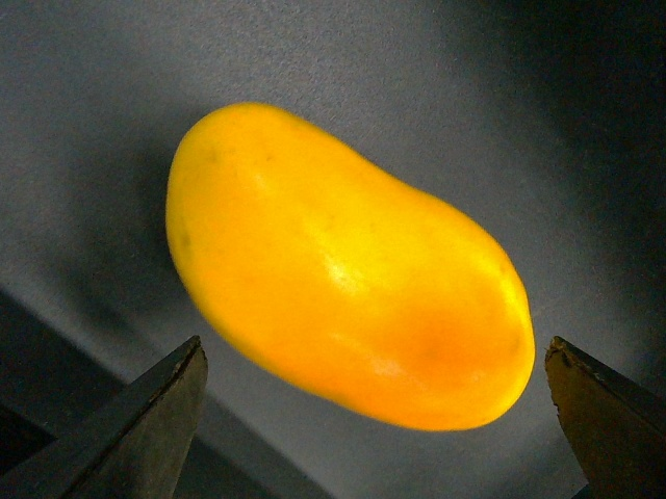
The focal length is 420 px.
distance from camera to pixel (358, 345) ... 8.6 cm.
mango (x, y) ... (349, 270)
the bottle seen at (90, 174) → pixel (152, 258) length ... Not visible.
